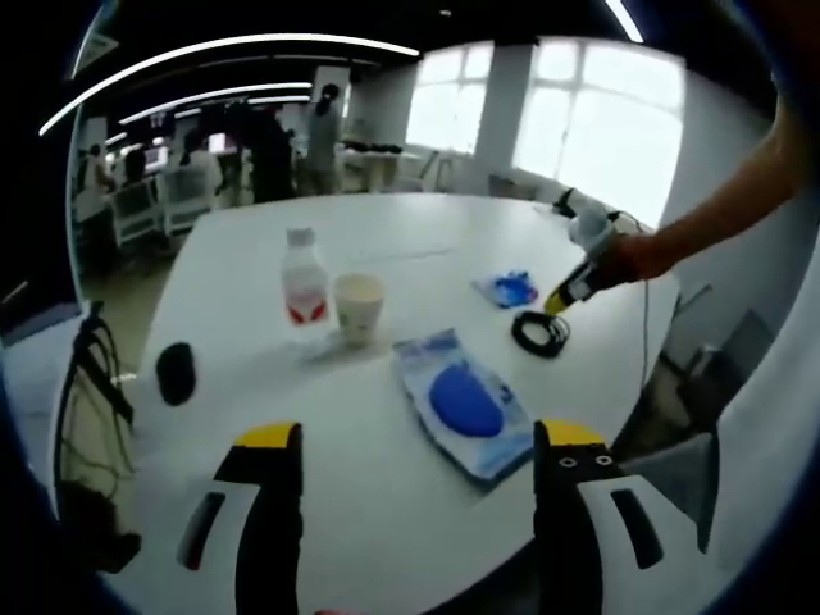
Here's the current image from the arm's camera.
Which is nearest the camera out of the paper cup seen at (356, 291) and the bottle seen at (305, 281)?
the bottle

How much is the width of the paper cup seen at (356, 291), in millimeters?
roughly 55 mm

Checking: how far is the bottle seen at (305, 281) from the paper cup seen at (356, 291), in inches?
roughly 3.2 in

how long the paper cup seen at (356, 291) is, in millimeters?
roughly 98 mm

